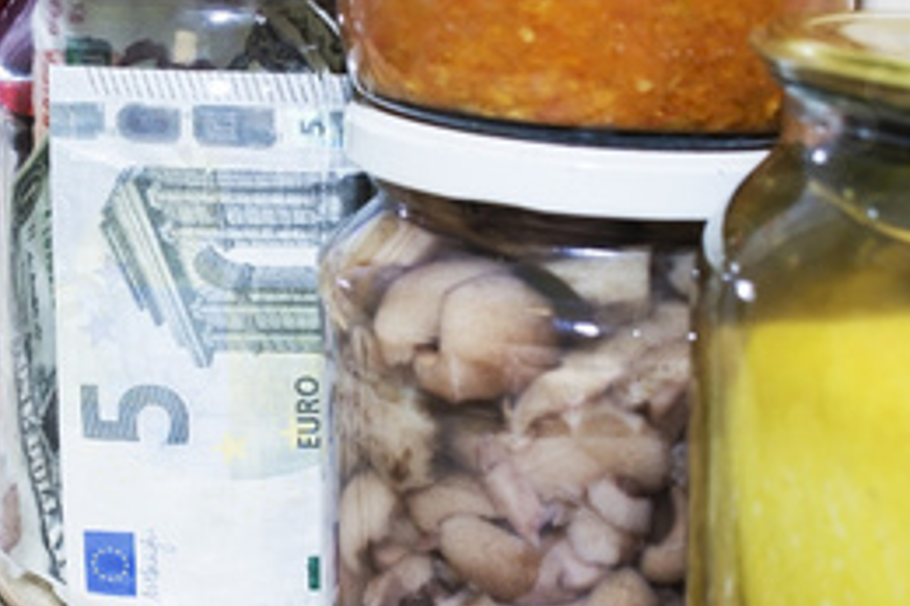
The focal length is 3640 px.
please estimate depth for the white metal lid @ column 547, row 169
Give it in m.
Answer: 0.688 m
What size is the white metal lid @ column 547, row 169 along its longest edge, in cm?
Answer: 7.3 cm
